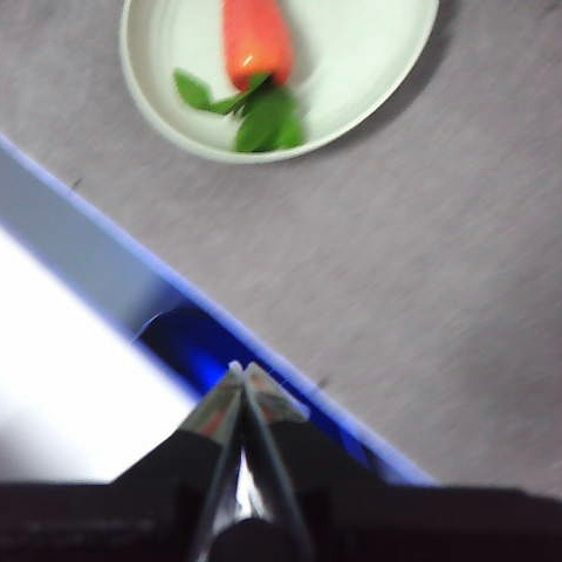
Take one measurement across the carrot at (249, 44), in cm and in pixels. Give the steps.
Real size: about 4.0 cm
Edges: (224, 46), (290, 42)
Apparent size = sqrt((290 - 224)^2 + (46 - 42)^2) = 66 px
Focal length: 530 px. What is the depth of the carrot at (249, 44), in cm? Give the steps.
Distance from the camera = focal length * real size / apparent size = 530 * 4.0 / 66 = 32.1 cm
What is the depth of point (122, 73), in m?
0.380
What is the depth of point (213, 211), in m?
0.346
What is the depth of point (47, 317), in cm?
37.1
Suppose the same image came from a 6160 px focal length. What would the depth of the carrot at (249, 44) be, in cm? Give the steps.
Distance from the camera = focal length * real size / apparent size = 6160 * 4.0 / 66 = 373.3 cm
